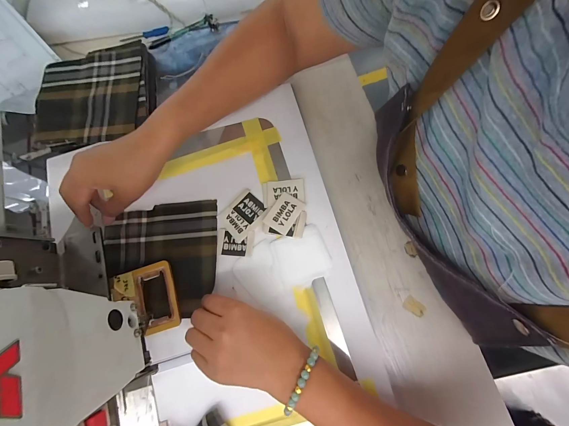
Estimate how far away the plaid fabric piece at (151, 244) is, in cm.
33.8
